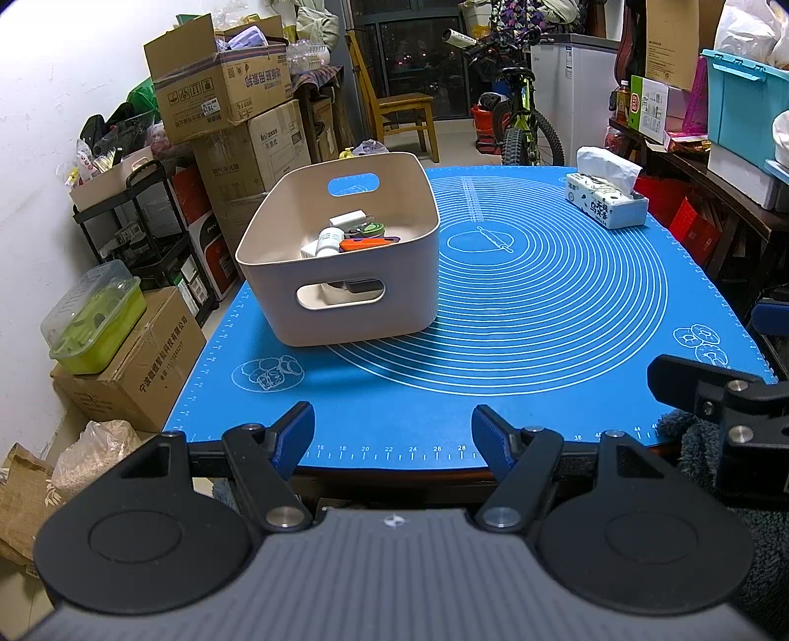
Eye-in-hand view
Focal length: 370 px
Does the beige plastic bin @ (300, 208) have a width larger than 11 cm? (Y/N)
Y.
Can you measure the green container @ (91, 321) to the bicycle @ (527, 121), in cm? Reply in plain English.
The distance is about 151.4 cm.
